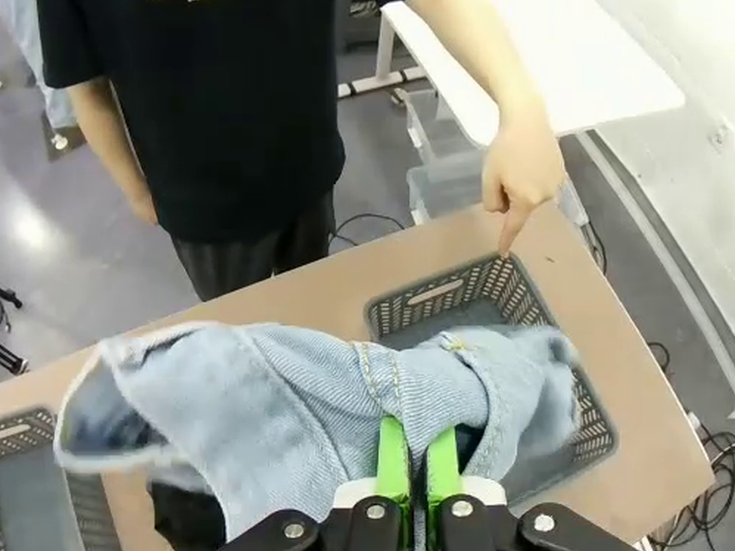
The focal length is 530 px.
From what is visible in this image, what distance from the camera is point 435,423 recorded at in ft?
0.427

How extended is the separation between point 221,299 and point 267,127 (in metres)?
0.265

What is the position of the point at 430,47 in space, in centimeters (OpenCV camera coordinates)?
(13.2, -49.6, 108.3)

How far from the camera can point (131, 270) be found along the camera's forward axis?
5.962 feet

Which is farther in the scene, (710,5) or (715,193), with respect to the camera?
(715,193)

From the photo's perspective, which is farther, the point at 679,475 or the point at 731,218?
the point at 731,218

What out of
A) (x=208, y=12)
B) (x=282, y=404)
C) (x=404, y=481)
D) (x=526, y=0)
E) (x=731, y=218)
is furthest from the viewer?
(x=731, y=218)

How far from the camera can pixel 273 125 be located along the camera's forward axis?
73.6 centimetres

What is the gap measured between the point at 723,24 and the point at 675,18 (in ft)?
0.718

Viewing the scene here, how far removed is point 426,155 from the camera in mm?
1931

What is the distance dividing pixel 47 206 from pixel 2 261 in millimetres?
300

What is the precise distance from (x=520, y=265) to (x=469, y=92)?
49.2cm

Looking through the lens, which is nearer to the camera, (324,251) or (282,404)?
(282,404)

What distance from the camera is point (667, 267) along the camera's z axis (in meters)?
1.846

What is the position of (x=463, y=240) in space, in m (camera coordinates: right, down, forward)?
(0.153, -0.056, 0.844)

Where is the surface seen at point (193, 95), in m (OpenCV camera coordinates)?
(-0.228, -0.233, 0.641)

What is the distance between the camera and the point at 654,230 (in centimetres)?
189.2

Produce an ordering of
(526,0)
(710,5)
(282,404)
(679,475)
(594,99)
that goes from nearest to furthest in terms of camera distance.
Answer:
1. (282,404)
2. (679,475)
3. (594,99)
4. (526,0)
5. (710,5)

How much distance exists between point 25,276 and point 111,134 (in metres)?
1.454

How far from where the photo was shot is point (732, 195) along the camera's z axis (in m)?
1.490

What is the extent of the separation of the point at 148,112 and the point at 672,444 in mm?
896

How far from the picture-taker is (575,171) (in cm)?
205.2

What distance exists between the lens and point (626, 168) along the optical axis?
2.006 m
